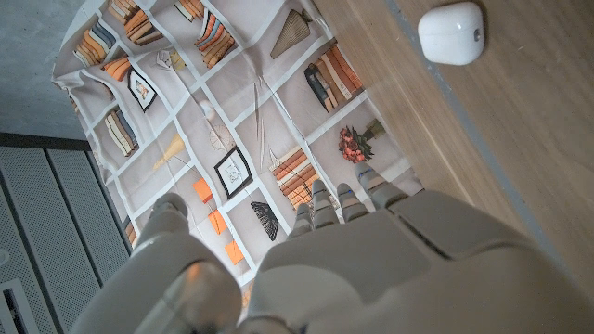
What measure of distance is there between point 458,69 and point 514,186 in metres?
0.129

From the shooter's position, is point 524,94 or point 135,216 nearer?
point 524,94

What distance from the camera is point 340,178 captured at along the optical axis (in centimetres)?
52.9

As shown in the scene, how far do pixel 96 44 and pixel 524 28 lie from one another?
1.106 m

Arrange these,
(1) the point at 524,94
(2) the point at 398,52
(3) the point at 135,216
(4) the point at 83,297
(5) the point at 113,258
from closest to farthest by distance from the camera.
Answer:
(1) the point at 524,94, (2) the point at 398,52, (3) the point at 135,216, (4) the point at 83,297, (5) the point at 113,258

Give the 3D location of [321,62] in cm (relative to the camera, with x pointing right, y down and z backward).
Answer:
(7.6, -26.0, -53.5)

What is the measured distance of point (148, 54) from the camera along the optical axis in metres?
0.648

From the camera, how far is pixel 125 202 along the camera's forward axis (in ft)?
2.297

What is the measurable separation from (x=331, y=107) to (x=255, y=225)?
0.361 metres

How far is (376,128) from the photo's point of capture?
1.678ft

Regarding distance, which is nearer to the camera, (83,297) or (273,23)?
(273,23)

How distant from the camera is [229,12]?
60.6 centimetres

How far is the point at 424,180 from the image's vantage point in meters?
0.456

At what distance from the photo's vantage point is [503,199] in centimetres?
24.6

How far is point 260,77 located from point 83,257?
136.2 cm

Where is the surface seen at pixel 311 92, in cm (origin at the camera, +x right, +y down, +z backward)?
(5.0, -19.2, -54.3)

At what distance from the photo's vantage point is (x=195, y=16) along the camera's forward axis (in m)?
0.635

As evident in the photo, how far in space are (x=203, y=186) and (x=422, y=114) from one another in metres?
0.570

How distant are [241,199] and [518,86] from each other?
553 mm

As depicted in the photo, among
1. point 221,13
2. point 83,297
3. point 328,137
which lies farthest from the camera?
point 83,297

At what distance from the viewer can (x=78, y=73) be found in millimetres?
739

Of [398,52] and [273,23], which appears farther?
[273,23]

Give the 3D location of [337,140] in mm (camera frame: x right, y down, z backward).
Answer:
(116, -74, -532)
